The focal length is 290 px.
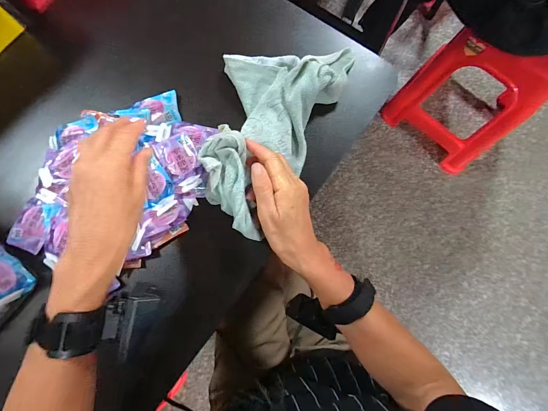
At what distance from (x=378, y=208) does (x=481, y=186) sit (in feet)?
1.295

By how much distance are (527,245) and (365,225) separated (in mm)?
606

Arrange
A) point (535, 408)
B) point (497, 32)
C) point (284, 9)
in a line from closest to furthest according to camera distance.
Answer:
point (284, 9) < point (497, 32) < point (535, 408)

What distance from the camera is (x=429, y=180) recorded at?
3.705 feet

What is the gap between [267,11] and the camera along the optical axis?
0.528 metres

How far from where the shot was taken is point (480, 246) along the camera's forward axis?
1.073 m

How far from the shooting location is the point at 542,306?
103.5cm

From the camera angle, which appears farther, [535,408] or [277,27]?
[535,408]

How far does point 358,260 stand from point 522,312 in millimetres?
620

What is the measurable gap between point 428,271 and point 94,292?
1.118m

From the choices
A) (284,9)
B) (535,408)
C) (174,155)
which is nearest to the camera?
(174,155)

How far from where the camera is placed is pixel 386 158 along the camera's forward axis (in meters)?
1.146

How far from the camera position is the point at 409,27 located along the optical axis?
4.069 ft

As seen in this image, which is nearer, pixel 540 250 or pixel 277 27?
pixel 277 27

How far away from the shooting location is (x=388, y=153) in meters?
1.152

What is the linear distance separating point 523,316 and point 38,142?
1.483 meters

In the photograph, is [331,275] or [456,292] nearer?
[331,275]

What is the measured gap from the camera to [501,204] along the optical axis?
1.068m

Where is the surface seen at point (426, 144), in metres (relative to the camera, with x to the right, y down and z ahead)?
(0.604, -0.241, 1.134)

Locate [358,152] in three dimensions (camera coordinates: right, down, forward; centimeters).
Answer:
(33.8, -21.2, 115.1)

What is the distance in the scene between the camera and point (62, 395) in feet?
0.773

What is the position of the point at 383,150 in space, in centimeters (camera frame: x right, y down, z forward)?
(44.4, -22.1, 115.7)

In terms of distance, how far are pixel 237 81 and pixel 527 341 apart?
4.442ft
